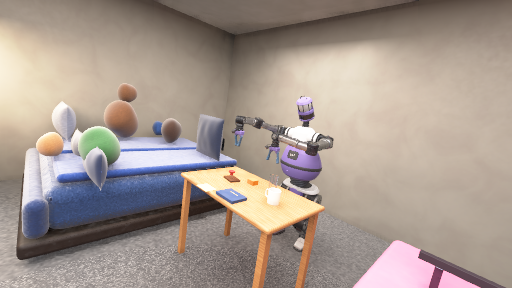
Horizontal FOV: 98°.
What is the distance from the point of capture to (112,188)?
188.6 cm

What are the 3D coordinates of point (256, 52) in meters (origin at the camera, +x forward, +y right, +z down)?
(4.166, 0.009, -1.692)

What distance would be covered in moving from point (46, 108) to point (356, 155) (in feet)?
13.241

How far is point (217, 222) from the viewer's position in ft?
8.317

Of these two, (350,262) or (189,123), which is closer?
(350,262)

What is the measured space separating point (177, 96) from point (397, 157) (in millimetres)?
3518

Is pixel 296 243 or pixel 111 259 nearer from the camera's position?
pixel 111 259

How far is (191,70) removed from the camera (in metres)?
4.127

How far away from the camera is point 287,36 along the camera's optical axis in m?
3.658

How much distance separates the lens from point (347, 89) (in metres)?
2.973

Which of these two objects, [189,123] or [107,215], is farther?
[189,123]

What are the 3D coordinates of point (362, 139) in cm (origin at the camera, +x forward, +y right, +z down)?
(284.6, 134.6, -5.7)

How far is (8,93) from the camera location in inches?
104.15

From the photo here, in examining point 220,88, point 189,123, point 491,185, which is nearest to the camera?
point 491,185

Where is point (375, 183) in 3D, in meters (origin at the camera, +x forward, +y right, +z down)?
(2.744, 1.456, 0.481)

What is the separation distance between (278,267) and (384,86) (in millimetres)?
2306

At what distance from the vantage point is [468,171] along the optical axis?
2157 mm

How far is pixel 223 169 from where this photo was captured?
82.69 inches

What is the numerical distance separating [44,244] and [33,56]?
7.850 ft

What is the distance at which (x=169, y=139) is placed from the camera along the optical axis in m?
3.140

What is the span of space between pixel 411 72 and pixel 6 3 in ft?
14.861

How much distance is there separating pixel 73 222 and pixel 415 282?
2.264 meters

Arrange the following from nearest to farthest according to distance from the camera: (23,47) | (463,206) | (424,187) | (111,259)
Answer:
(111,259) → (463,206) → (424,187) → (23,47)
